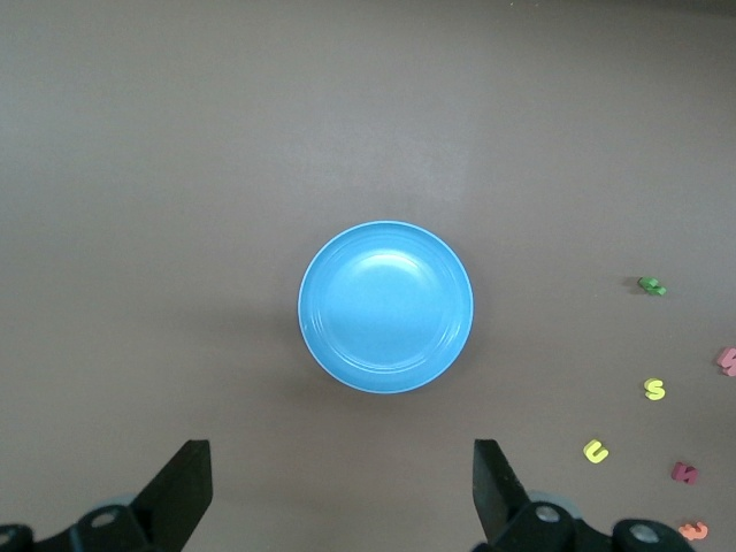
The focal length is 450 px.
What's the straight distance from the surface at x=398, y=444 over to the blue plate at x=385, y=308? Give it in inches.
Just about 6.7 in.
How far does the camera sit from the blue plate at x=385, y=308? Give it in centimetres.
Around 52.0 cm.
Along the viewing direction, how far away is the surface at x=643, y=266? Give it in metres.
I'd estimate 0.524 m.
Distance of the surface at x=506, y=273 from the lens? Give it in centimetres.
It's roughly 52.3 cm from the lens.
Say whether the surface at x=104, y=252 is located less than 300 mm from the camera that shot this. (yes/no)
No.
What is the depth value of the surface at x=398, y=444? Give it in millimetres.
It's about 543 mm away.
